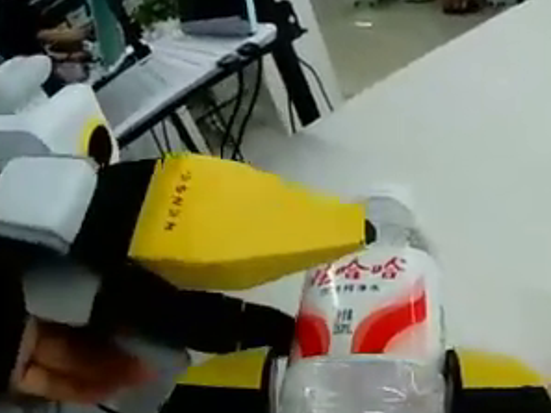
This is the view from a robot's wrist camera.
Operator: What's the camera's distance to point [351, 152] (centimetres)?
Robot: About 41.8 centimetres.
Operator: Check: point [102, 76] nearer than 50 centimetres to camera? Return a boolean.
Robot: False
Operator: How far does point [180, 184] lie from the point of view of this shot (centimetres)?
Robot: About 7.5 centimetres.
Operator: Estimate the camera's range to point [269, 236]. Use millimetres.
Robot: About 69 millimetres.
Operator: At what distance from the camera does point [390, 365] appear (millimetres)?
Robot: About 91 millimetres.
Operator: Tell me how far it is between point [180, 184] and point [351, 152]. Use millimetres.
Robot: About 361 millimetres.
